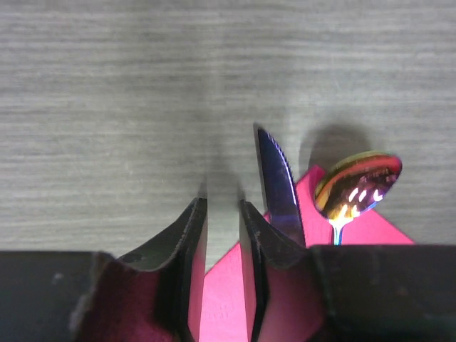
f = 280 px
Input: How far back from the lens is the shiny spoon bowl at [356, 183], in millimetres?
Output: ~122 millimetres
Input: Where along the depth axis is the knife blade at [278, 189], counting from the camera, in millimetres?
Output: ~149 millimetres
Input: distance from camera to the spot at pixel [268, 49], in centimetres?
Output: ~12.1 centimetres
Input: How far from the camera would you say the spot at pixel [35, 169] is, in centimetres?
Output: ~14.1 centimetres
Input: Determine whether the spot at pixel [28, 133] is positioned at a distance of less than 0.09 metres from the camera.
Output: no
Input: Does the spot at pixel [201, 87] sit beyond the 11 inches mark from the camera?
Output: no
